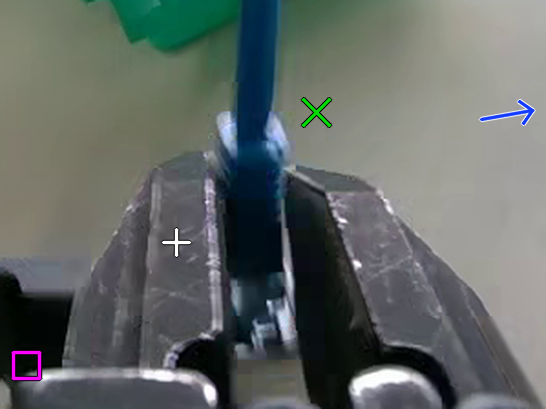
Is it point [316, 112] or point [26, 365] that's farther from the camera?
Point [316, 112].

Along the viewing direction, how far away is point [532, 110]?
17.2 cm.

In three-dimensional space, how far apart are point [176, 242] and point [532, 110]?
12.0 cm.

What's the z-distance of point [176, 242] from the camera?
7.7 cm.

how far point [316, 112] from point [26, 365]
9.8 cm.

